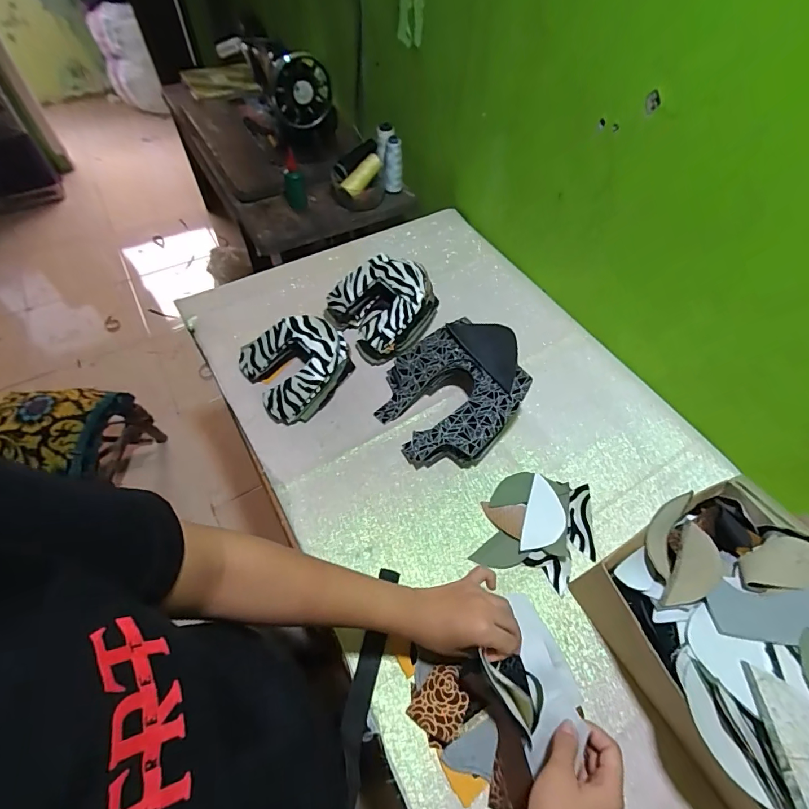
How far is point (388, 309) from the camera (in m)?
0.70
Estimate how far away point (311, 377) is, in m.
0.66
